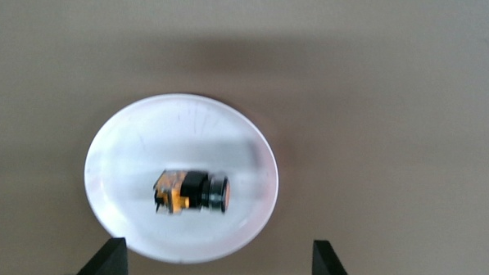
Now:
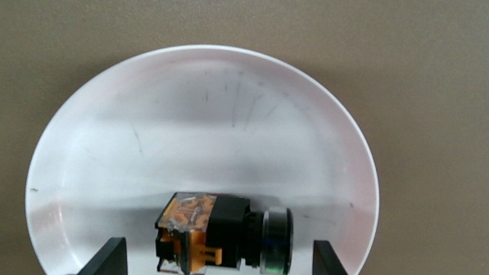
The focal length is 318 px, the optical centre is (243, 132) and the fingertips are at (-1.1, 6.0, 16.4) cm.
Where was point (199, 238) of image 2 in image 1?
[176, 194]
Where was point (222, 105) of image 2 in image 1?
[187, 121]
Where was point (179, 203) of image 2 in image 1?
[167, 175]
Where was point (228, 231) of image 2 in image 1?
[191, 190]
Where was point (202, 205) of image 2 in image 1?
[179, 176]
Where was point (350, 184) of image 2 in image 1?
[262, 163]
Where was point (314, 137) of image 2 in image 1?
[242, 136]
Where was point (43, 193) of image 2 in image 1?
[92, 172]
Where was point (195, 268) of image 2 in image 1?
[175, 210]
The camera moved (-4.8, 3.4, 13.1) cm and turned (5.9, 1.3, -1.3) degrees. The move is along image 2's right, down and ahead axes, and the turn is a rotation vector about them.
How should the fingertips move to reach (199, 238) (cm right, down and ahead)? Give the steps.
Match in image 1: (176, 194)
Lens distortion: small
With the camera's turn undone = (176, 194) rotated by (-5.9, -1.3, 1.3) degrees = (165, 228)
Disparity in x = 165 − 199 = -34 px
Pixels from centre = 165 − 243 = -78 px
Depth = (focal length × move right − pixels from centre × move ahead) ÷ disparity = (318 × (-4.8) − (-78) × 13.1) ÷ (-34) = (-1526.4 − (-1021.8)) ÷ (-34) = -504.6 ÷ (-34) = 14.8 cm
Right of the camera = (x − centre x) × depth ÷ focal length = (199 − 243) × 14.8 ÷ 318 = -2.0 cm
Down from the camera = (y − centre y) × depth ÷ focal length = (238 − 132) × 14.8 ÷ 318 = 4.9 cm
From the fingertips = (right, down, depth) − fingertips = (-2.0, 4.9, 14.8) − (-1.1, 6.0, 16.4) = (-0.9, -1.1, -1.6) cm
Is that point where the fingertips would close? maybe
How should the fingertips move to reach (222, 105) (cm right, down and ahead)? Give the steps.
Match in image 1: (187, 121)
Lens distortion: small
With the camera's turn undone = (187, 121) rotated by (-5.9, -1.3, 1.3) degrees = (179, 152)
Disparity in y = 152 − 105 = 47 px
Pixels from centre = 152 − 132 = 20 px
Depth = (focal length × move down − pixels from centre × move ahead) ÷ disparity = (318 × 3.4 − 20 × 13.1) ÷ 47 = (1081.2 − 262) ÷ 47 = 819.2 ÷ 47 = 17.4 cm
Right of the camera = (x − centre x) × depth ÷ focal length = (222 − 243) × 17.4 ÷ 318 = -1.1 cm
Down from the camera = (y − centre y) × depth ÷ focal length = (105 − 132) × 17.4 ÷ 318 = -1.5 cm
From the fingertips = (right, down, depth) − fingertips = (-1.1, -1.5, 17.4) − (-1.1, 6.0, 16.4) = (0.0, -7.5, 1.0) cm
Is that point where the fingertips would close? no
